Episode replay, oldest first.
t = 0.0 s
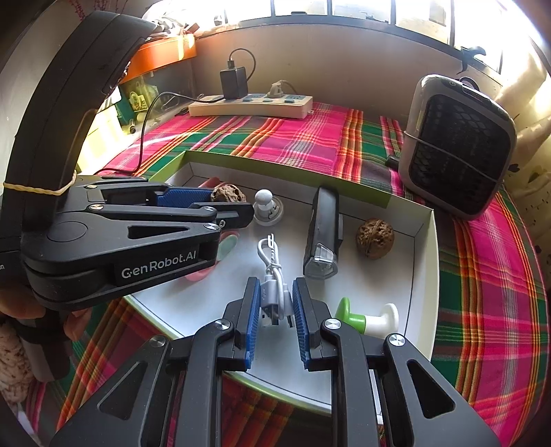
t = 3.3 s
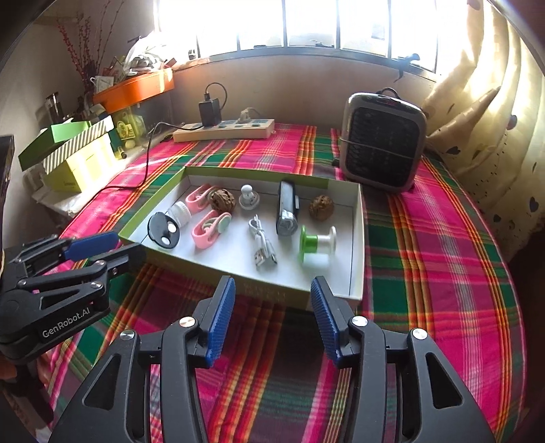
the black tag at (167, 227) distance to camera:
211 millimetres.
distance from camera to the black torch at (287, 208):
210 millimetres.
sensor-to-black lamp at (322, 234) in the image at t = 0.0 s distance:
128 millimetres.
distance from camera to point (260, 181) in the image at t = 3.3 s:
260 millimetres.
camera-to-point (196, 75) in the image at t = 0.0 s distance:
468 millimetres.
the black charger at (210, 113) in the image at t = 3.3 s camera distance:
425 millimetres.
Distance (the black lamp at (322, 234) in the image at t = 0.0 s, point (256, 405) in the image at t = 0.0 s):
112 millimetres.
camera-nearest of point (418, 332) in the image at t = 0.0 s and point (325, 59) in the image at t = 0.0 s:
Point (418, 332) in the image at t = 0.0 s.
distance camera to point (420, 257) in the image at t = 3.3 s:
188 millimetres.
